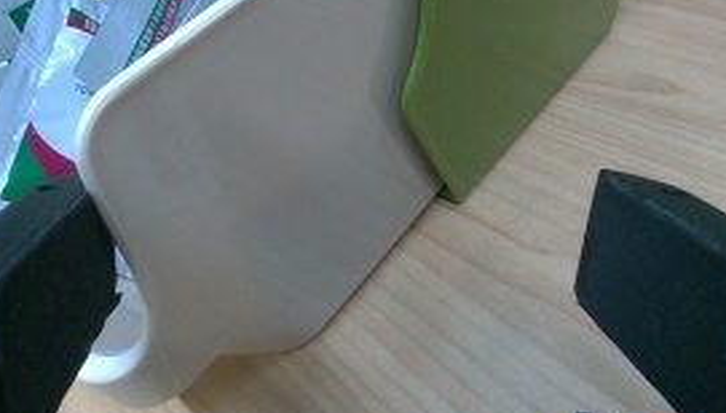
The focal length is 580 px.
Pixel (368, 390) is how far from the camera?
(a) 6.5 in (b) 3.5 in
a
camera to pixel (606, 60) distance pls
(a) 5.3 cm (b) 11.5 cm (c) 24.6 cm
c
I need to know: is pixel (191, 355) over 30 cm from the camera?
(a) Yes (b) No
b
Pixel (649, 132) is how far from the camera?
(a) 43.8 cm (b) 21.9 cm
b
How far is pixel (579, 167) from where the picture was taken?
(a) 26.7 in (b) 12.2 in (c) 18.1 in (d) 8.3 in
d
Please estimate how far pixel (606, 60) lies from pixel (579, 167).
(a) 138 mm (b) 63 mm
b
